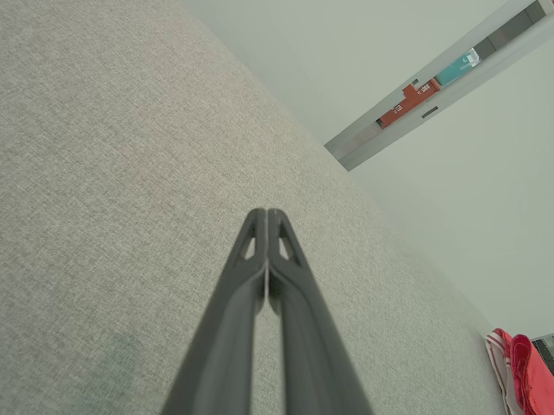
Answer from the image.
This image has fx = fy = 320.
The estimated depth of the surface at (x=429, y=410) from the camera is 29 centimetres.
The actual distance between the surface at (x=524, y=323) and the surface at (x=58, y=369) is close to 137 centimetres.
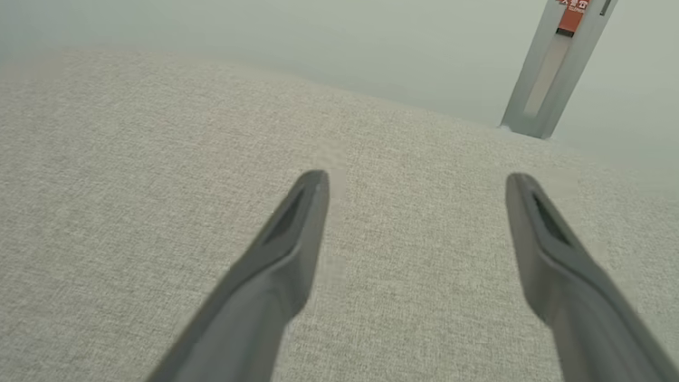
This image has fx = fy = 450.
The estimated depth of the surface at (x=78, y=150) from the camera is 32 centimetres.
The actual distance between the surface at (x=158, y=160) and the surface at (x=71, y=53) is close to 23 centimetres.
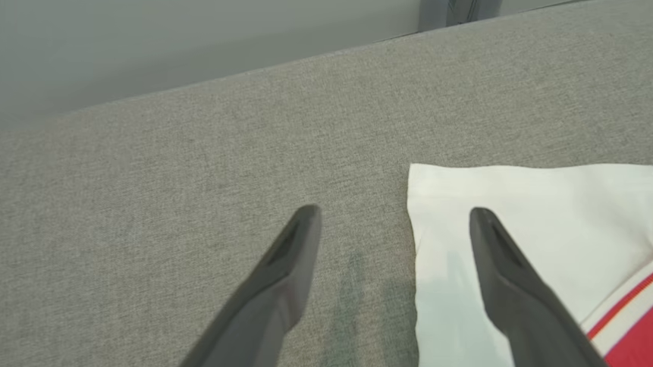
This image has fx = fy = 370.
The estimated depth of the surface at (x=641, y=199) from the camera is 16 centimetres.
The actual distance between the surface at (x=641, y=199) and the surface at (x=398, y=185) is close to 13 centimetres.
